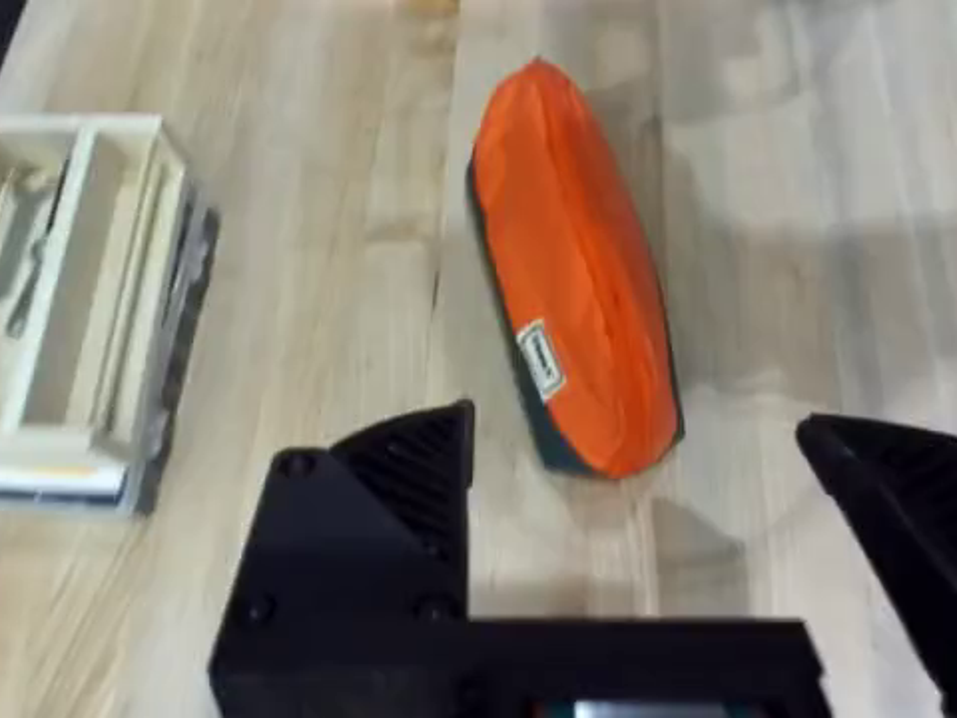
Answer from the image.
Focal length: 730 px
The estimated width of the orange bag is 78 millimetres.
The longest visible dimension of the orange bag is 209 millimetres.
